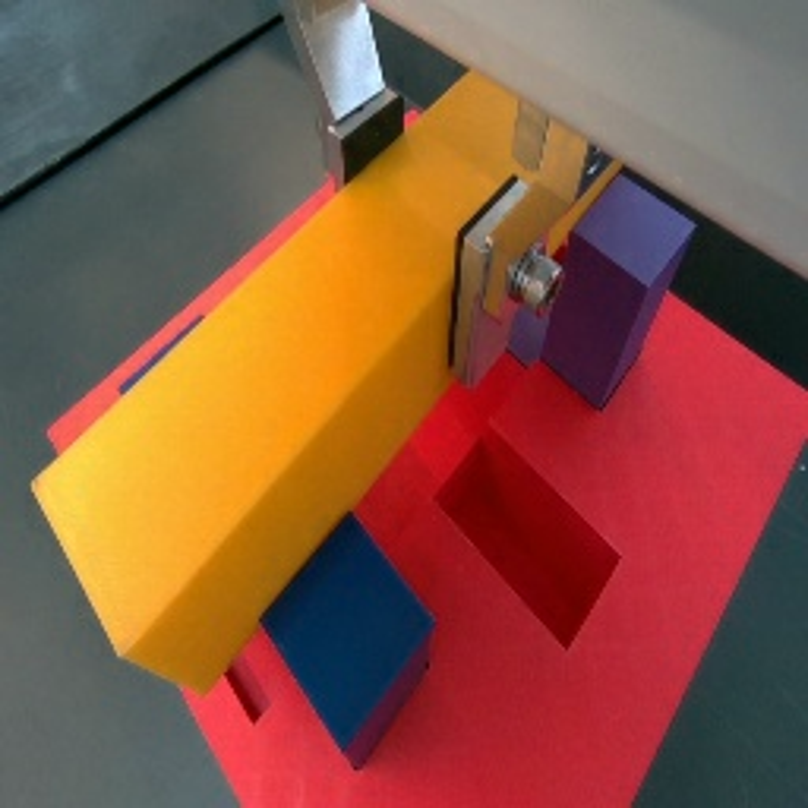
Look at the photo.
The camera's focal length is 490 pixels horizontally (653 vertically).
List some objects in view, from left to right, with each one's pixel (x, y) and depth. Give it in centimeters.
blue block: [348, 626], 11.7 cm
red board with slots: [576, 566], 20.1 cm
purple block: [623, 257], 16.1 cm

